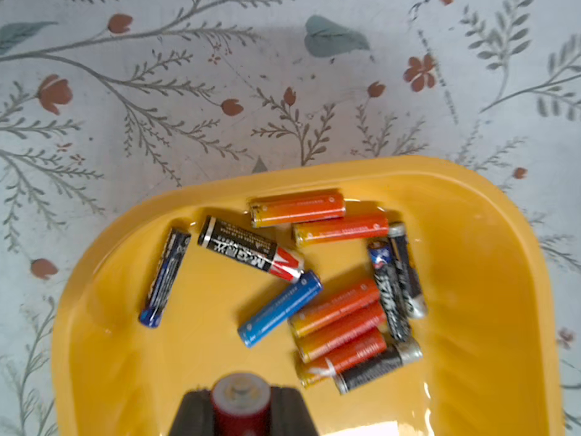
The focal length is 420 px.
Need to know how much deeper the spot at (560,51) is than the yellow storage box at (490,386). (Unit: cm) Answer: 2.8 cm
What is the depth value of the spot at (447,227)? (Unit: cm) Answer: 18.3 cm
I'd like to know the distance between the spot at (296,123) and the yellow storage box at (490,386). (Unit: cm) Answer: 12.8 cm
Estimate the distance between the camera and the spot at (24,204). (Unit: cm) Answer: 17.9 cm
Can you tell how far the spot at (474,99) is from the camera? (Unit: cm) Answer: 20.3 cm
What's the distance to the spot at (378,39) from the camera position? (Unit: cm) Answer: 19.2 cm
